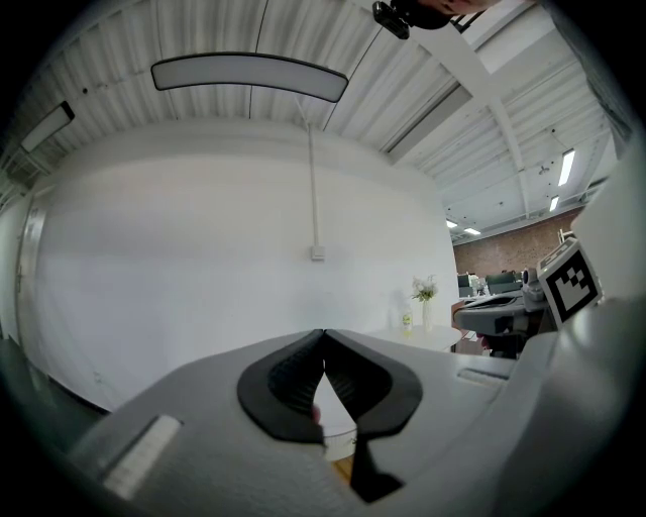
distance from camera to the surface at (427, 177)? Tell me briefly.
About 1.87 metres.
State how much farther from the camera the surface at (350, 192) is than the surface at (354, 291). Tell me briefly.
About 0.16 metres further away.
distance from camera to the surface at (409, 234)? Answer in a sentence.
It's about 1.39 metres away.
